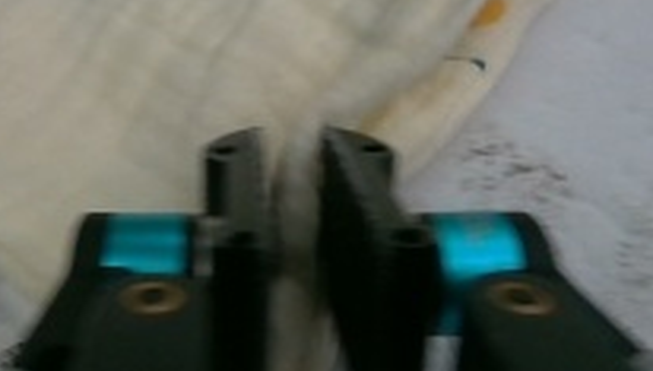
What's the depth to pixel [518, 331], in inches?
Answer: approx. 2.6 in
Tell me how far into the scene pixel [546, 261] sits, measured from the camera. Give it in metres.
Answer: approx. 0.077 m
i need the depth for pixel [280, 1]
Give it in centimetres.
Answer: approx. 13.0 cm
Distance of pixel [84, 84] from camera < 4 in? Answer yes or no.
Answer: no
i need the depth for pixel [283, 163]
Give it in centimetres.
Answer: approx. 10.1 cm
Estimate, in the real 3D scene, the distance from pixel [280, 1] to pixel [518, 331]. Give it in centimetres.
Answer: approx. 8.4 cm
